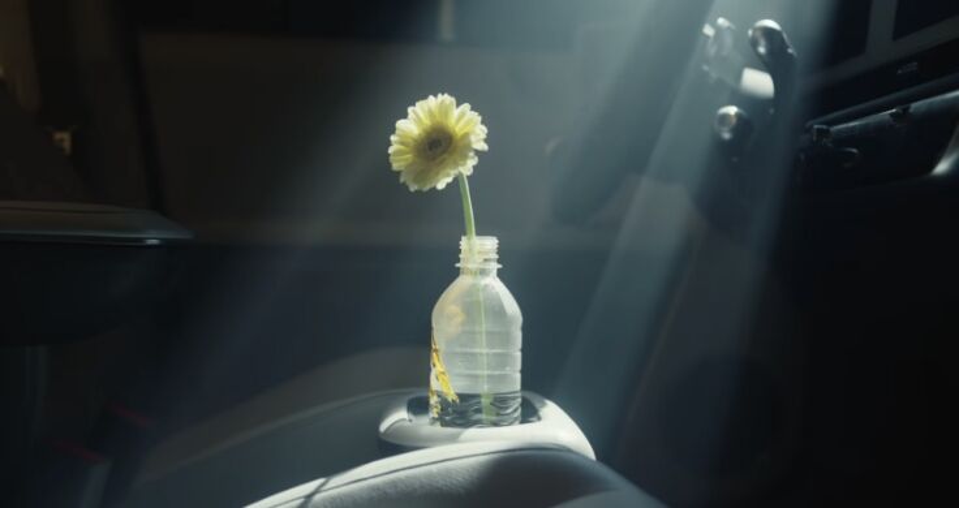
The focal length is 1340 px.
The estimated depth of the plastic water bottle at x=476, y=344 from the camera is 100.0 cm.
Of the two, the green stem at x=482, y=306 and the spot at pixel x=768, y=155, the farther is the spot at pixel x=768, y=155.
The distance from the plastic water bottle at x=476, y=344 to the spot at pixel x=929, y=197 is 34.9 cm.
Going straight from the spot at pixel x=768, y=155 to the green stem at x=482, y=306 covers 31.3 cm.
